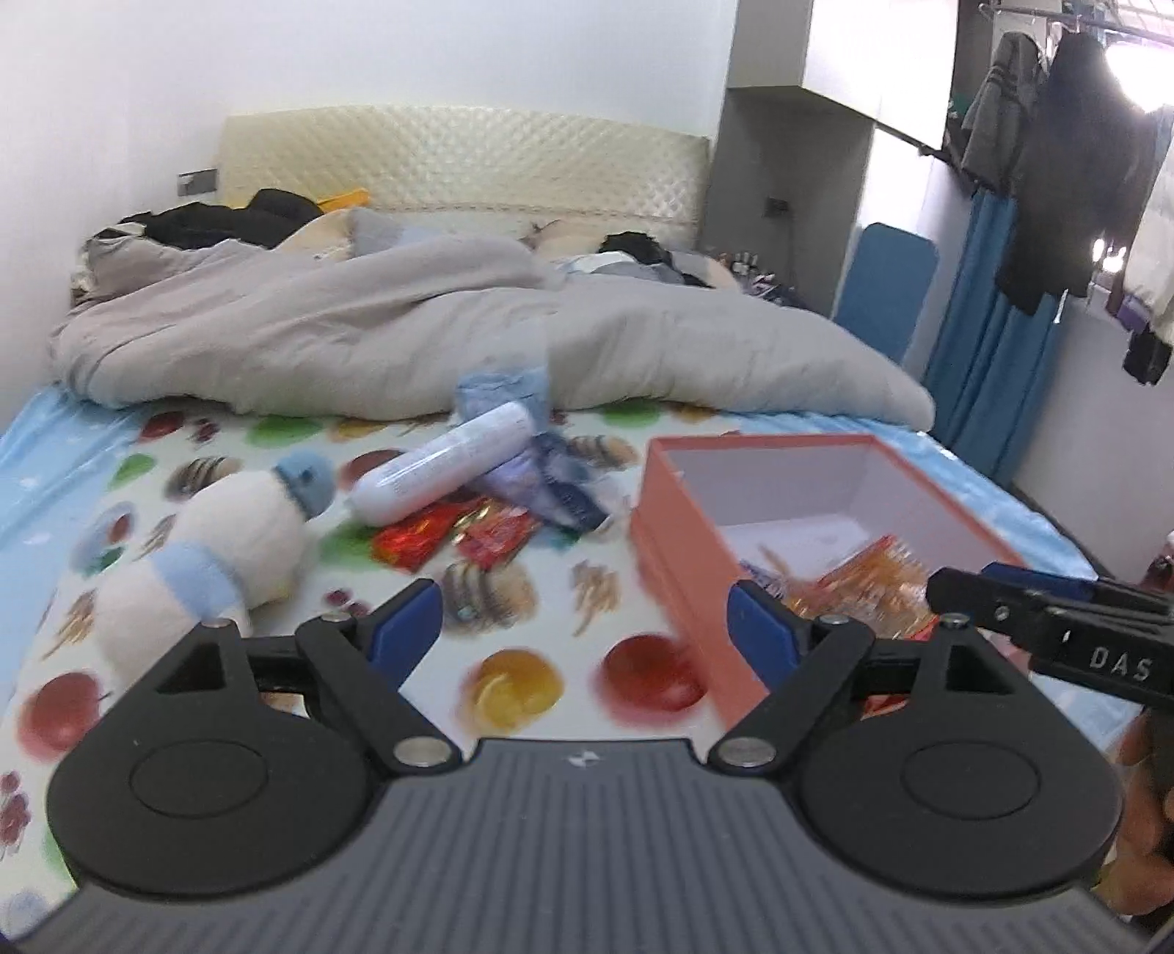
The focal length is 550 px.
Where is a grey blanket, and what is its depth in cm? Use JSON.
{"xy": [250, 329], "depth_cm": 60.9}
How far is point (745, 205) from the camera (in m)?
2.006
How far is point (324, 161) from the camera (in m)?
1.503
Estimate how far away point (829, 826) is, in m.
0.043
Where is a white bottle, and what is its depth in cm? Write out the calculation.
Pixel: (430, 472)
Endpoints: (430, 441), (455, 489)
Apparent size = √((455 − 430)² + (489 − 441)²) = 54 px
Real size ≈ 5.5 cm
Distance from the camera = focal length × real size / apparent size = 550 × 5.5 / 54 = 56.0 cm
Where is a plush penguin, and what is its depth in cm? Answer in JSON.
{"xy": [234, 548], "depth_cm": 34.5}
